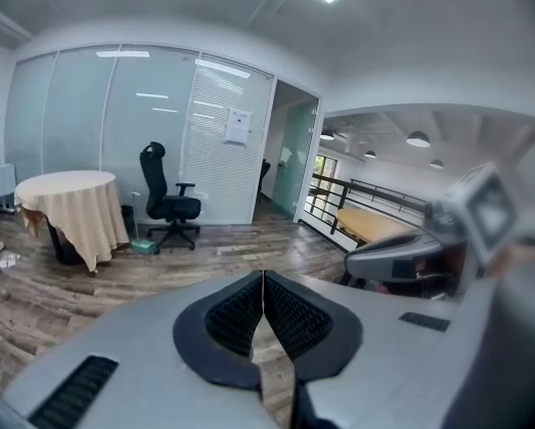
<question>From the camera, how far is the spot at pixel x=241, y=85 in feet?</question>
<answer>5.5</answer>
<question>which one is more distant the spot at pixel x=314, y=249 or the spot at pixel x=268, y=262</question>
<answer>spot at pixel x=314, y=249</answer>
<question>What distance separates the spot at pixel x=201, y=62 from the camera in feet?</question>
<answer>4.3</answer>
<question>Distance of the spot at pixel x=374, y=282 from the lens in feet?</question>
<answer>5.2</answer>
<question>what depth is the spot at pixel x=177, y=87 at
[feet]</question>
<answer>4.4</answer>
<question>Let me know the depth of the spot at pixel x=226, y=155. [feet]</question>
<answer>6.5</answer>
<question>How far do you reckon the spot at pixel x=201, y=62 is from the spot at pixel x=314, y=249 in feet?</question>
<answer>9.8</answer>
